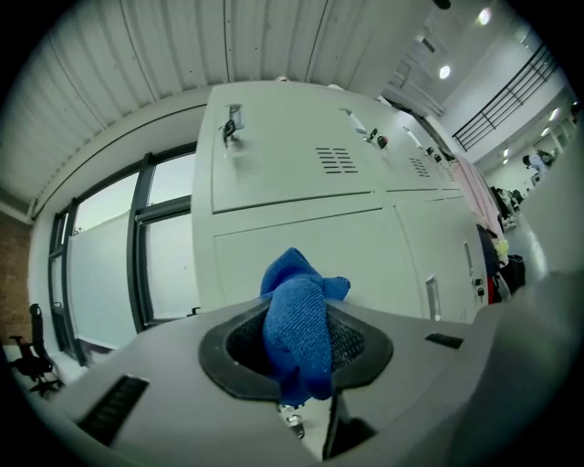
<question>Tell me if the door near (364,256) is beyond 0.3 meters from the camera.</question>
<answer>no</answer>
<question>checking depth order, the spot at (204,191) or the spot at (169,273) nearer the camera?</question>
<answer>spot at (204,191)</answer>
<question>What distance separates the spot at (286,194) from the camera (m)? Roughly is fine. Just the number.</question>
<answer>0.18</answer>
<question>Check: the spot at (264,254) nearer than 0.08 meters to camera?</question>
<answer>no</answer>
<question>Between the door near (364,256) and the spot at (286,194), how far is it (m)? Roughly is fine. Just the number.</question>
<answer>0.14</answer>
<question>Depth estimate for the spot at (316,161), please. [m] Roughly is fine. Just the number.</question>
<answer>0.21</answer>
